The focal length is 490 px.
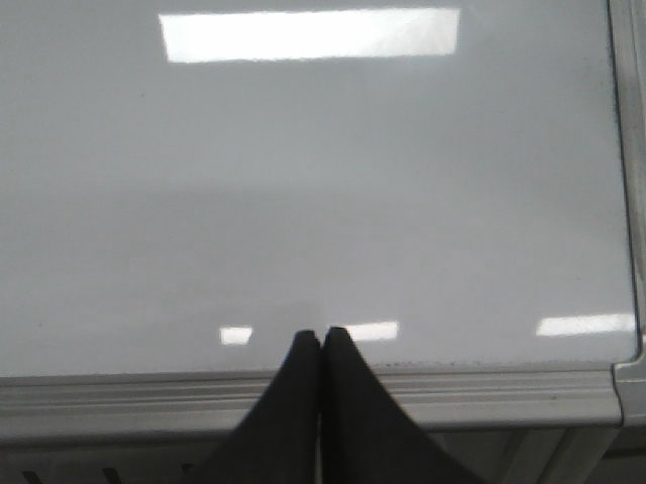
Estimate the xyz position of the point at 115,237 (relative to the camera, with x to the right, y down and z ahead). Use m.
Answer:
(-0.076, 0.002, 0.178)

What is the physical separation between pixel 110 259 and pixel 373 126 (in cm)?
10.9

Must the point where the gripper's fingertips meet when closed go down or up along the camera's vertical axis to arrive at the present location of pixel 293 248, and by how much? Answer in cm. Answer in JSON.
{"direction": "up", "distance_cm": 2.5}

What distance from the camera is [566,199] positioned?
0.195 metres

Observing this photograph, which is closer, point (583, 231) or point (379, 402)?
point (379, 402)

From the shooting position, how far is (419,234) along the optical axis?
190mm

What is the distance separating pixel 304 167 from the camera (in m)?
0.189

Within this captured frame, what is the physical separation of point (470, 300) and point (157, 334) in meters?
0.115

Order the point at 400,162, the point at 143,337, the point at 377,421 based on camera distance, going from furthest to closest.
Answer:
1. the point at 400,162
2. the point at 143,337
3. the point at 377,421

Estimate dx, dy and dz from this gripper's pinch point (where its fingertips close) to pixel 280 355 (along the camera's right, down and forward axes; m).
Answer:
(-0.017, 0.012, 0.059)

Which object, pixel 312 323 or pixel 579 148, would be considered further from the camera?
pixel 579 148

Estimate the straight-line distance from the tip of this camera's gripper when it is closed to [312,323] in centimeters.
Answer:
6.2

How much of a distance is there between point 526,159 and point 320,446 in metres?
0.147

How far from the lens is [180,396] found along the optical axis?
18.3cm

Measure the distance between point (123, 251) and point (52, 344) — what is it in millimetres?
38

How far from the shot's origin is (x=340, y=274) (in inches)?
7.25

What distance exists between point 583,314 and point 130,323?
16.7 cm

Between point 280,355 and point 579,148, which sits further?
point 579,148

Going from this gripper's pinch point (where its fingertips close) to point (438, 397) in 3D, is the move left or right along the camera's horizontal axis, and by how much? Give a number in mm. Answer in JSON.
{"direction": "right", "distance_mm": 40}

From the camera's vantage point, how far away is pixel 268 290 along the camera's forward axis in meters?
0.180

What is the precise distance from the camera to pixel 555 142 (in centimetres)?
20.0

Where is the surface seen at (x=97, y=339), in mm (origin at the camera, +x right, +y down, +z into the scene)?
(-79, 37, 171)

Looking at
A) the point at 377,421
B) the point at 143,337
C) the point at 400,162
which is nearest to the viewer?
the point at 377,421

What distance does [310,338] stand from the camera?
0.108m

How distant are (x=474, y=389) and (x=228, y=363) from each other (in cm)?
9.0

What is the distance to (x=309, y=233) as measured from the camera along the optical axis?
186 mm

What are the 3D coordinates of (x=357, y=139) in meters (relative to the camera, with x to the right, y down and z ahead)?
(0.012, -0.036, 0.192)
